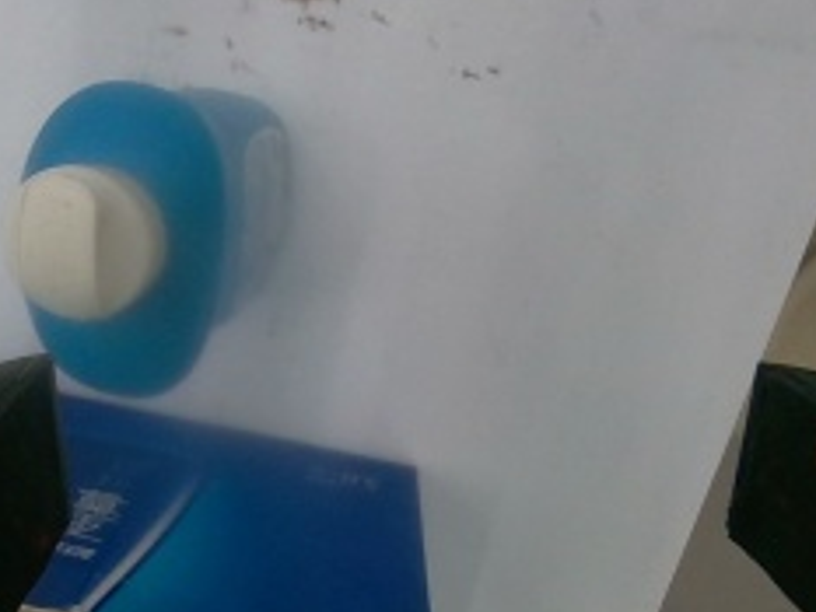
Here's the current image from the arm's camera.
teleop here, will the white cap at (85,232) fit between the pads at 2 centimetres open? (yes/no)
No.
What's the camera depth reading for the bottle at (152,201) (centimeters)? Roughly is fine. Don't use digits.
Seventeen centimetres.
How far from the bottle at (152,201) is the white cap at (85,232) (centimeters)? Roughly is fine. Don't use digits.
Two centimetres.
